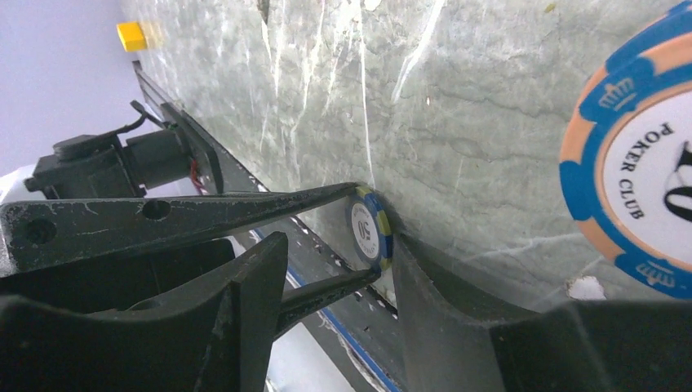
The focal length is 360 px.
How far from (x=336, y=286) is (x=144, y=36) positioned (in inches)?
18.93

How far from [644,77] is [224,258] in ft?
0.59

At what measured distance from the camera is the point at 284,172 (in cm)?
23.3

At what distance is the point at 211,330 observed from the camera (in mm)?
70

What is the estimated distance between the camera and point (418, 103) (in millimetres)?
116

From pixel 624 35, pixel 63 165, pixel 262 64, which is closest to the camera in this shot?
pixel 624 35

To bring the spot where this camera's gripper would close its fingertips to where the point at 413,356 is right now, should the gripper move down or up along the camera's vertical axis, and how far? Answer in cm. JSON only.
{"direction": "down", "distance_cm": 2.5}

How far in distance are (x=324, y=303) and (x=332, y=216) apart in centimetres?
6.1

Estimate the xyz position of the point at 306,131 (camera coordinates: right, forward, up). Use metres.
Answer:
(-0.024, 0.186, 0.033)

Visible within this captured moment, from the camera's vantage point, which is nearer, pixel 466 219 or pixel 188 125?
pixel 466 219

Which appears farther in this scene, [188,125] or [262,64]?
[188,125]

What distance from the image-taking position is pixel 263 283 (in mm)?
107

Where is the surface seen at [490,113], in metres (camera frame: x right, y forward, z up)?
(0.037, 0.096, 0.022)

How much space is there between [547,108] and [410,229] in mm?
73

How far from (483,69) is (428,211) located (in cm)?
5.4

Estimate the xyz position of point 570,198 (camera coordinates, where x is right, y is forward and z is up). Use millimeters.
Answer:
(39, 63, -1)

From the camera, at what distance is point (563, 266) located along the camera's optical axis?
0.308 ft

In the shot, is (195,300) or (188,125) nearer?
(195,300)

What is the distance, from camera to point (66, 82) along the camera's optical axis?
564 mm

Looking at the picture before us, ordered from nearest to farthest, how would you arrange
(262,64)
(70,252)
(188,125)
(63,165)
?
1. (70,252)
2. (262,64)
3. (63,165)
4. (188,125)

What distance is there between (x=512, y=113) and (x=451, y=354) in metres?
0.06

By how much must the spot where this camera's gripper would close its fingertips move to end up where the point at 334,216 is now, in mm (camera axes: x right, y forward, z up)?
(-4, 47, 6)

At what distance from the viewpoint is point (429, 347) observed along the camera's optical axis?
73mm

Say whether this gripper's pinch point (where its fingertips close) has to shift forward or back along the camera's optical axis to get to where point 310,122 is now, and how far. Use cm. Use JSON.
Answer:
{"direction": "forward", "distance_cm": 2.9}

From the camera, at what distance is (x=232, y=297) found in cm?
8.3

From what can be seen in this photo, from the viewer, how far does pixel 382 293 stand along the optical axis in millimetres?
182

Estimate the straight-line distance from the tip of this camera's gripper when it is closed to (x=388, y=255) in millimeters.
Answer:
22
